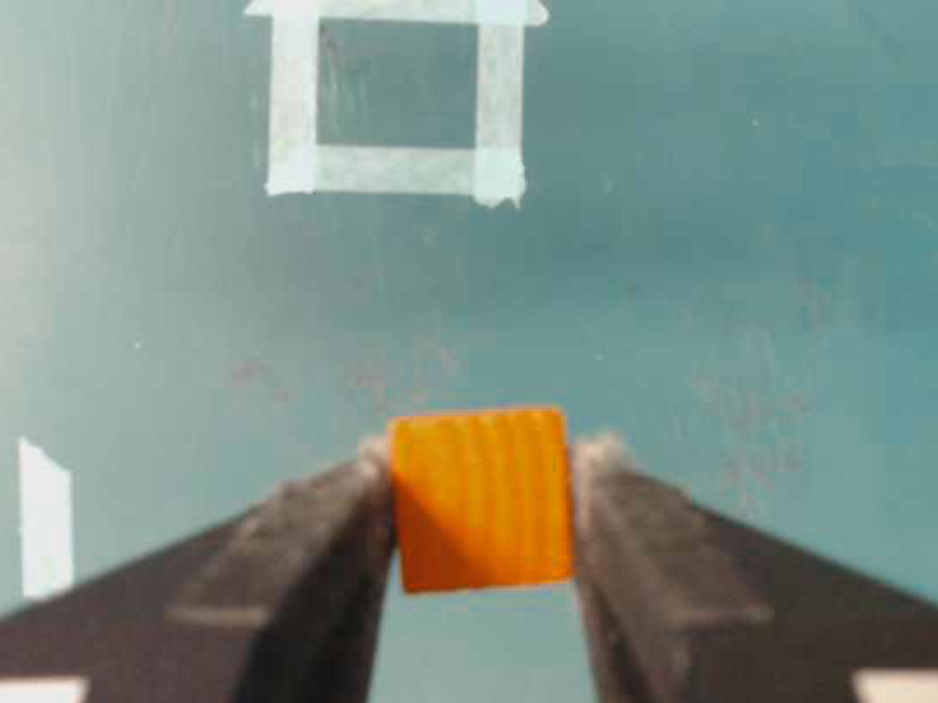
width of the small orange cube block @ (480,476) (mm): 23
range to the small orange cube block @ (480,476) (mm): 150
